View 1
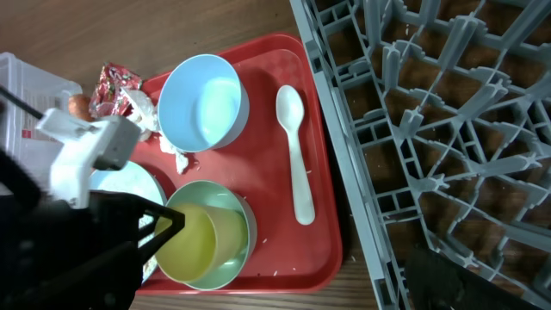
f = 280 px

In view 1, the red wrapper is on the left.
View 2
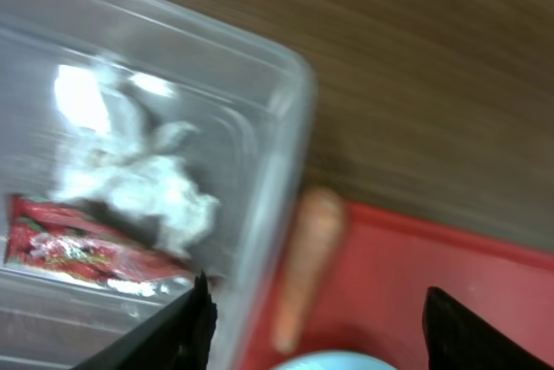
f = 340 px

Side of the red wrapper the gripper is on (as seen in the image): right
